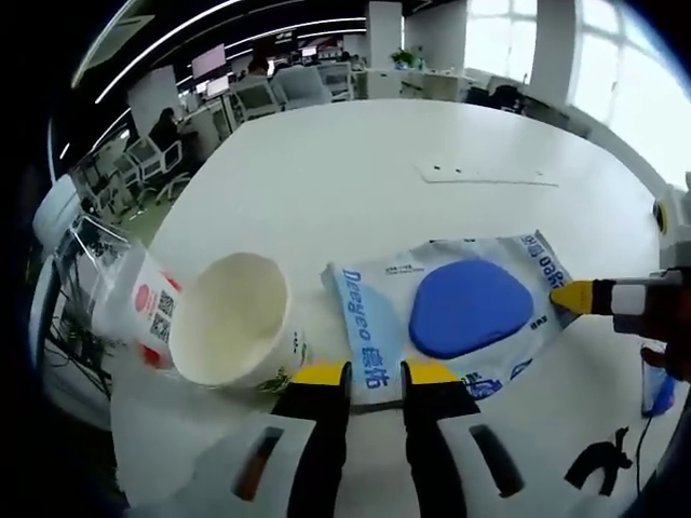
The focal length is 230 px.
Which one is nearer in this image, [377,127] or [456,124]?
[377,127]

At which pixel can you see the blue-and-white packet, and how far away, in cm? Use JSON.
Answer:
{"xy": [454, 313], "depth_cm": 15.7}

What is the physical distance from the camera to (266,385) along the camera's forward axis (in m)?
0.100

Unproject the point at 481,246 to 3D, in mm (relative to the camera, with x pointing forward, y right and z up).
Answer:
(196, 106, 18)

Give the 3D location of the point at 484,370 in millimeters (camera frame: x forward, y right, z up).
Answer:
(135, 82, -74)

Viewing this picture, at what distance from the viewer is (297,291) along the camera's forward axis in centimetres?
19.1

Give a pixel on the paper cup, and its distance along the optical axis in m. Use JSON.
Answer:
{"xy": [232, 321], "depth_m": 0.124}

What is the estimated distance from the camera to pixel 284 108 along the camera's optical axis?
163.1cm

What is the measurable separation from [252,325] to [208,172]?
430 mm

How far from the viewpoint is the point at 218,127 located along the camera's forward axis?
2.222 metres

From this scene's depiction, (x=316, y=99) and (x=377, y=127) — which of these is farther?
(x=316, y=99)

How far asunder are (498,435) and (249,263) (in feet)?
0.427

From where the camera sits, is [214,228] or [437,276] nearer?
[437,276]

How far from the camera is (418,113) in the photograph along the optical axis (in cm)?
52.0

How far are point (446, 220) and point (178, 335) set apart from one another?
0.840 ft

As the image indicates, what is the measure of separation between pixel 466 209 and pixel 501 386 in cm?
20.0

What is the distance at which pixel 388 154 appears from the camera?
13.53 inches

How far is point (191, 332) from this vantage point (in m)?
0.089

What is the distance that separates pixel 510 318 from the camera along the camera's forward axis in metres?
0.151
